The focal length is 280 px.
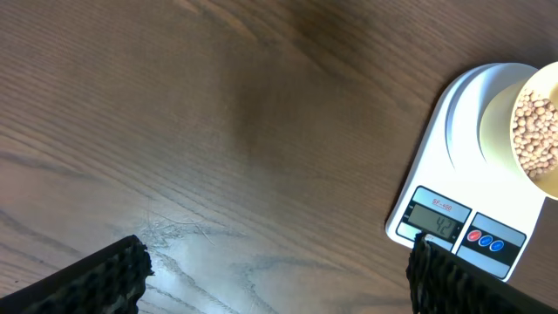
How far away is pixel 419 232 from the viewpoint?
28.5 cm

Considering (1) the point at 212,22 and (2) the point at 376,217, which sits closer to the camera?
(1) the point at 212,22

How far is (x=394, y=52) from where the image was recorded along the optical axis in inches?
11.84

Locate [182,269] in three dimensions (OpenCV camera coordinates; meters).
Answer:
(-0.093, 0.105, 0.266)

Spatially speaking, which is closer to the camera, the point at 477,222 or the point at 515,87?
the point at 515,87

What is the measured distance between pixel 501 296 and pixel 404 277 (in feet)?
0.88

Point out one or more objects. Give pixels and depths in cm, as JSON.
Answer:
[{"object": "pale-yellow bowl", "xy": [543, 131], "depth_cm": 27.3}, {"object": "white scale", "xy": [461, 221], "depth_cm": 28.8}]

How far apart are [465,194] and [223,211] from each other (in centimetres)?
24.3

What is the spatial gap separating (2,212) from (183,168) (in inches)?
6.20

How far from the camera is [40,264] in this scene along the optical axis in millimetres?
249

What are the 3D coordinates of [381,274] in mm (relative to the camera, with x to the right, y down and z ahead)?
(105, 122, 295)

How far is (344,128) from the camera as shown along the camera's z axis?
0.29 m

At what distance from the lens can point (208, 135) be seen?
0.890 feet

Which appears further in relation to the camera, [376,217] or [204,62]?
[376,217]

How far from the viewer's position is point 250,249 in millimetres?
276

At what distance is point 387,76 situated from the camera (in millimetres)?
299

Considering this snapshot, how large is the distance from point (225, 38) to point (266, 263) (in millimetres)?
224

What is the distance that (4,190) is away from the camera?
9.67 inches
